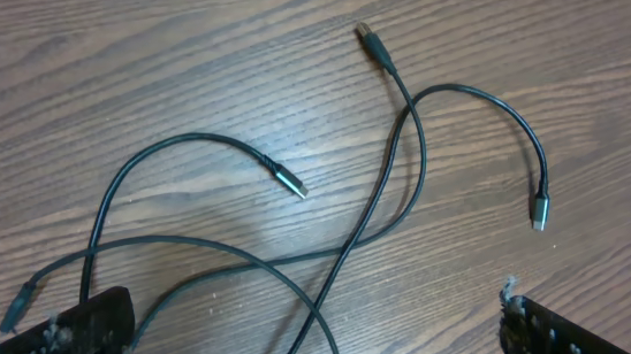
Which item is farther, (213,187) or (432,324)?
(432,324)

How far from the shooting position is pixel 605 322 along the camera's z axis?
321 millimetres

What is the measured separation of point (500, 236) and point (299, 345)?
0.186m

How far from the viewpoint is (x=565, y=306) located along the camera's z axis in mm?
315

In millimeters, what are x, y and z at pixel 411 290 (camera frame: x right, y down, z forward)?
(75, 89, 291)

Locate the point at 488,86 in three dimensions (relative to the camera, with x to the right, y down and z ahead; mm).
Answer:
(151, -79, 321)

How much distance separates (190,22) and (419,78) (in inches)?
7.27

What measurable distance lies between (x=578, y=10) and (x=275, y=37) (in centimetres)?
29.2

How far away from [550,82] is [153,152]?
13.48 inches

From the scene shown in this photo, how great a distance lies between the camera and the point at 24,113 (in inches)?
9.94

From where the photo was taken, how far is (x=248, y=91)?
282mm

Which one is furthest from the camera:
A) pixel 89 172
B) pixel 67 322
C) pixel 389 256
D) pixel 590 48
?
pixel 590 48

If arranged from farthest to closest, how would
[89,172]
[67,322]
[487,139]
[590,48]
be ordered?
[590,48] → [487,139] → [89,172] → [67,322]

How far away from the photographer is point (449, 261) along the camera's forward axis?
0.980ft

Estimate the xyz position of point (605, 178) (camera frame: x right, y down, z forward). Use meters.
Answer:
(0.267, 0.001, 0.335)

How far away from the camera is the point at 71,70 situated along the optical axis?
26.0 centimetres

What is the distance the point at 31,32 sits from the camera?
0.258m

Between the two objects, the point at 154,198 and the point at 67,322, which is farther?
the point at 154,198

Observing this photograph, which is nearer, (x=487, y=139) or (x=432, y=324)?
(x=432, y=324)

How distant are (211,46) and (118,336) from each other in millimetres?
236

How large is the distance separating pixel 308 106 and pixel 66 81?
0.168 m

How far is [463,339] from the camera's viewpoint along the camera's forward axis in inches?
11.60

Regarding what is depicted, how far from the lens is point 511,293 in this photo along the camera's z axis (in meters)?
0.306
